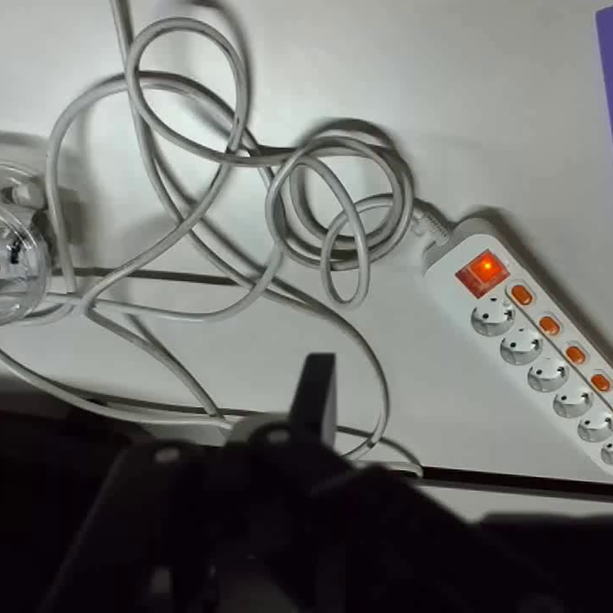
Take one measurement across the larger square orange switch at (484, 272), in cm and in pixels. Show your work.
True span ≈ 3.5 cm
Edges: (467, 287), (499, 260)
Apparent span = √((499 − 467)² + (287 − 260)²) = 42 px
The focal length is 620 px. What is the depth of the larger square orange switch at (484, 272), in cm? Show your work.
Distance = focal length × true span ÷ apparent span = 620 × 3.5 ÷ 42 = 51.7 cm
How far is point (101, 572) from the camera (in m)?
0.082
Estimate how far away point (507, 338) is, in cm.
56.4
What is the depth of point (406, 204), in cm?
50.6
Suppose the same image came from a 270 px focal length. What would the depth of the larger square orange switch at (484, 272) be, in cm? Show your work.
Distance = focal length × true span ÷ apparent span = 270 × 3.5 ÷ 42 = 22.5 cm
